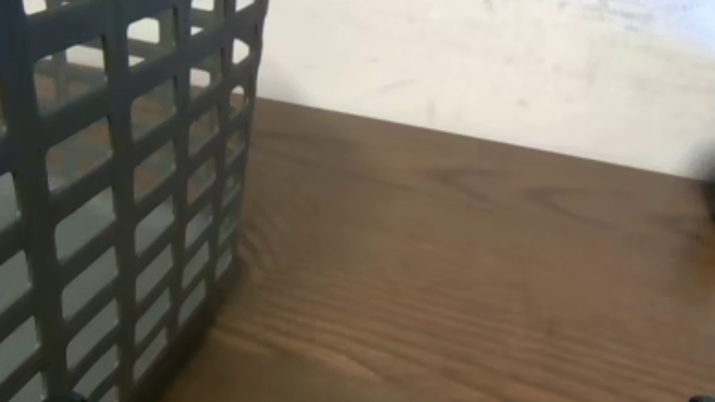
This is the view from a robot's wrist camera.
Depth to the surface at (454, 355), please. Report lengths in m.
0.339 m

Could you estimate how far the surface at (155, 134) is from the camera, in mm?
197 mm

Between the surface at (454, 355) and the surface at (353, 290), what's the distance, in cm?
7.8 cm

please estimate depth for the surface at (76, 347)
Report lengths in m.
0.197 m

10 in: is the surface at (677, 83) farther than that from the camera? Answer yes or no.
Yes

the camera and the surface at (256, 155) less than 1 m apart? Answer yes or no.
Yes

